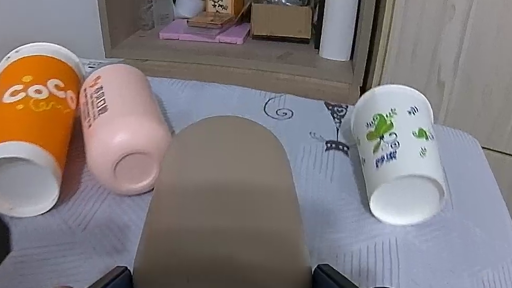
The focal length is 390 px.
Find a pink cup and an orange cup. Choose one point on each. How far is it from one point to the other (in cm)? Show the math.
Pink cup: at (125, 129), depth: about 22.9 cm
Orange cup: at (39, 80), depth: about 25.7 cm
Offset in the image plane: about 8.9 cm
Depth offset = 25.7 - 22.9 = 2.8 cm
Straight-line distance = sqrt(offset in the image plane^2 + depth offset^2) = sqrt(8.9^2 + 2.8^2) = 9.3 cm
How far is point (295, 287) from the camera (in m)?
0.121
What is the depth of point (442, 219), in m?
0.245
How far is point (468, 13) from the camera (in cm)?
41.8
